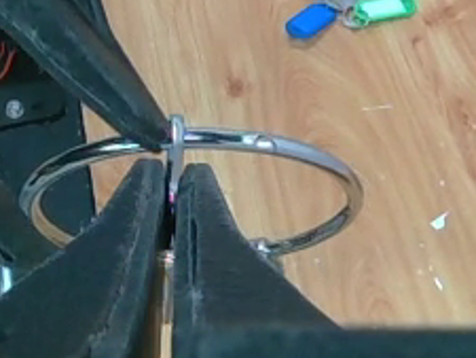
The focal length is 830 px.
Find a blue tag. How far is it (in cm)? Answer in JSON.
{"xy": [316, 15], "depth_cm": 63.1}
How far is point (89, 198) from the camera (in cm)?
58.3
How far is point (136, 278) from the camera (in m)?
0.091
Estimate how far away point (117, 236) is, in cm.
10.5
